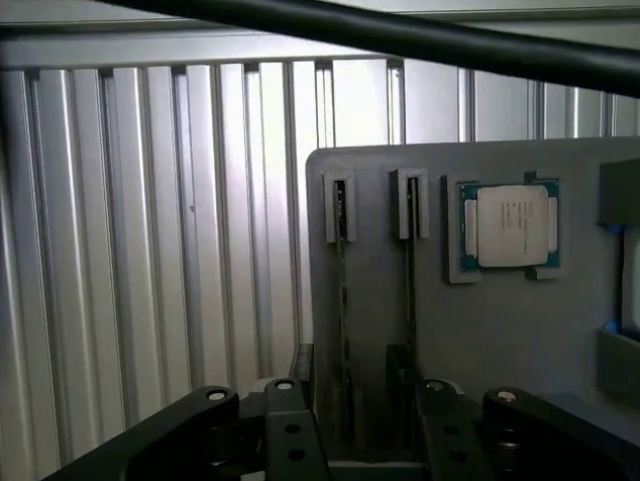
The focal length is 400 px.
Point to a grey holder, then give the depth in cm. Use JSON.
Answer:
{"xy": [482, 329], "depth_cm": 22.1}

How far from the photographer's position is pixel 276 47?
0.218 metres

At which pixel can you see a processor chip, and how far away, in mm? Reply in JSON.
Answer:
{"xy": [509, 224], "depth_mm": 204}

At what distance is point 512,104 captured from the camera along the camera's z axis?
8.70 inches

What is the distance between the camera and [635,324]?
0.679 ft

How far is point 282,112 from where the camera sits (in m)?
0.220

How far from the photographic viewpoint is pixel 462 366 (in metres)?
0.223

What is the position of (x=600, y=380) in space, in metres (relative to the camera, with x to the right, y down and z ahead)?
(0.158, 0.079, 0.221)

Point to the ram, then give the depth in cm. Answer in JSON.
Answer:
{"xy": [341, 291], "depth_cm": 21.3}

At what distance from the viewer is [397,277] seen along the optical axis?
0.717 feet

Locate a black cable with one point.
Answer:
[401, 36]

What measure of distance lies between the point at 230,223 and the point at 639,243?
0.216 m

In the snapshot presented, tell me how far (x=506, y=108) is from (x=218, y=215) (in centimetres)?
17.2

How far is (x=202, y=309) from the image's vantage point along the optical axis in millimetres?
227

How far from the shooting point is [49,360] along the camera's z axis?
0.226m

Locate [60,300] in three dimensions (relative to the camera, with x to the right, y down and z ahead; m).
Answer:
(-0.149, 0.034, 0.225)

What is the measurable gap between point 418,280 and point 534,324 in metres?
0.072

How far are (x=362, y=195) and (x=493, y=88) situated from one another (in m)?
0.095
